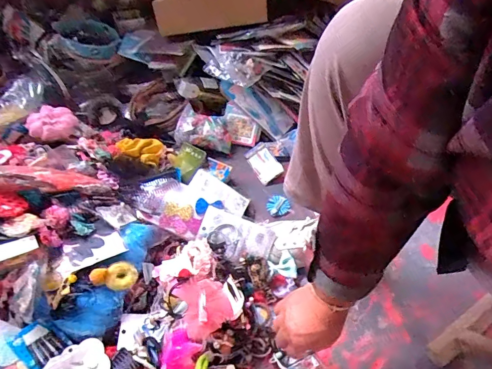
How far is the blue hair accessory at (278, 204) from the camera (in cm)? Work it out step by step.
Endpoints: (266, 206), (290, 206)
True span ≈ 5.3 cm
Apparent span = 290 - 266 = 24 px
Focal length ≈ 380 px
Depth = focal length × true span / apparent span = 380 × 5.3 / 24 = 83.9 cm
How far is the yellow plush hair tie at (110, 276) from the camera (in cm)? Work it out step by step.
Endpoints: (92, 284), (137, 271)
True span ≈ 7.6 cm
Apparent span = √((137 - 92)² + (284 - 271)²) = 47 px
Depth = focal length × true span / apparent span = 380 × 7.6 / 47 = 61.4 cm
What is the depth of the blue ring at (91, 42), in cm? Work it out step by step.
Endpoints: (56, 39), (121, 39)
True span ≈ 16.1 cm
Apparent span = 121 - 56 = 65 px
Depth = focal length × true span / apparent span = 380 × 16.1 / 65 = 94.1 cm
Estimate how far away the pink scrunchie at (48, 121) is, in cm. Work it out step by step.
Endpoints: (25, 124), (79, 124)
True span ≈ 11.9 cm
Apparent span = 79 - 25 = 54 px
Depth = focal length × true span / apparent span = 380 × 11.9 / 54 = 83.7 cm
